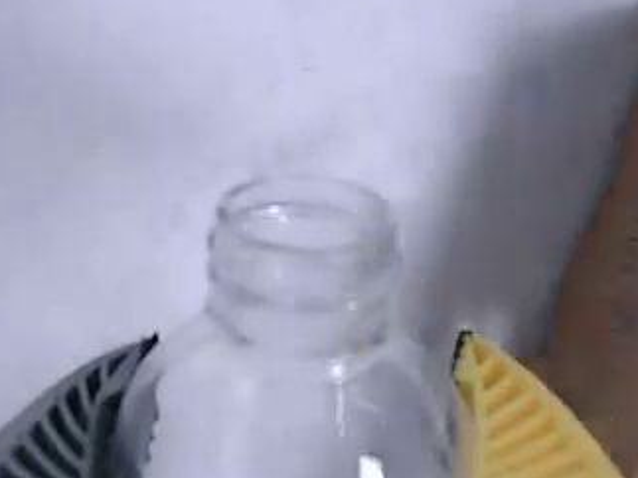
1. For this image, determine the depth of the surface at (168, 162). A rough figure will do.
About 19 centimeters.
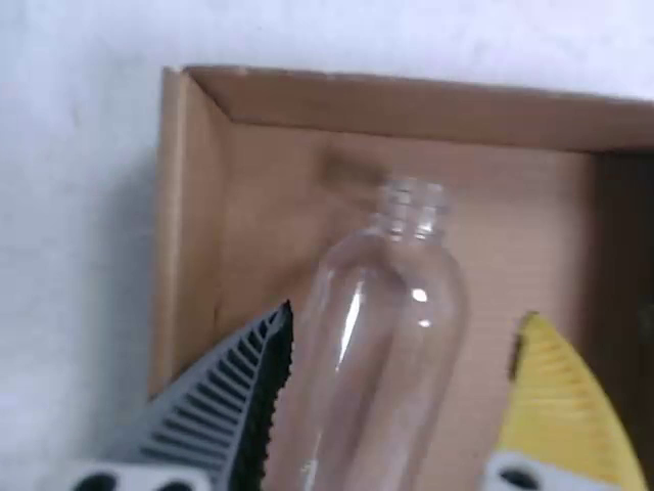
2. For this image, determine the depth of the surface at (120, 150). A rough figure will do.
About 14 centimeters.
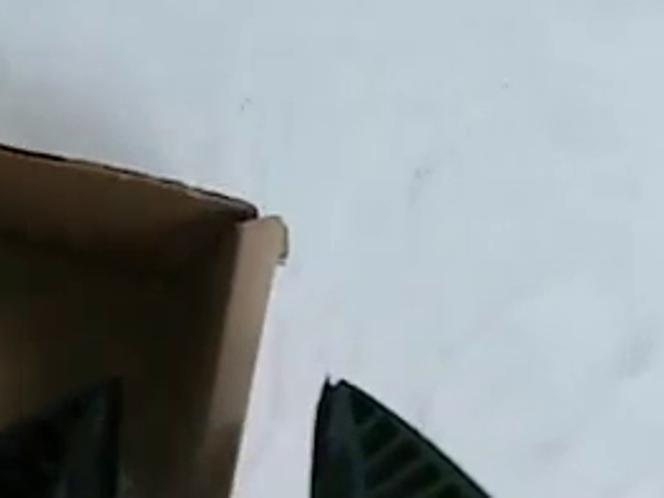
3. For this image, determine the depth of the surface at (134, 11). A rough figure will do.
About 22 centimeters.
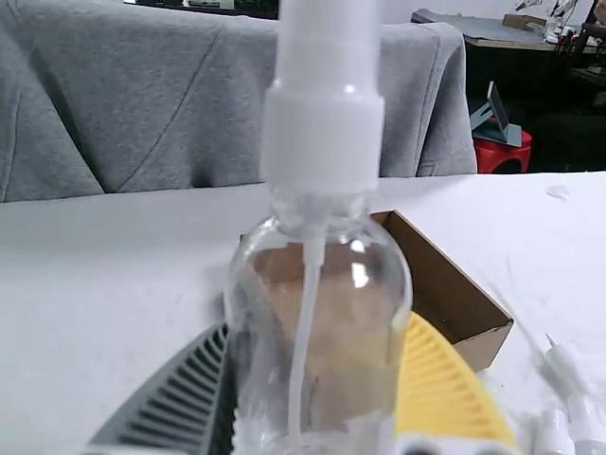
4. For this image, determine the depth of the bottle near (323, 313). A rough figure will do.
About 8 centimeters.
